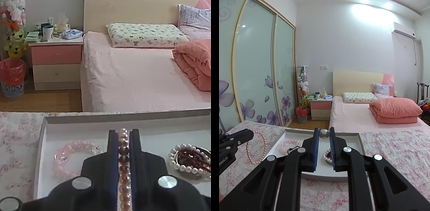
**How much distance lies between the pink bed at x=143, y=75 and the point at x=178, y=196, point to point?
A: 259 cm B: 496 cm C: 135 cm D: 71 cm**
C

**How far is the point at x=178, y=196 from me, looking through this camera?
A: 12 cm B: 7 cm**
B

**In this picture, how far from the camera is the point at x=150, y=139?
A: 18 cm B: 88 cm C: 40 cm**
C

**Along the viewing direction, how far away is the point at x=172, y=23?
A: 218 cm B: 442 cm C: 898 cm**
A

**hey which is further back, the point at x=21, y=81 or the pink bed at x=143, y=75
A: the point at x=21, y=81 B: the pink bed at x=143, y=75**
A

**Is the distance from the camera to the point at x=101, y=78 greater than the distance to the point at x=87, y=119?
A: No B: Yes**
B

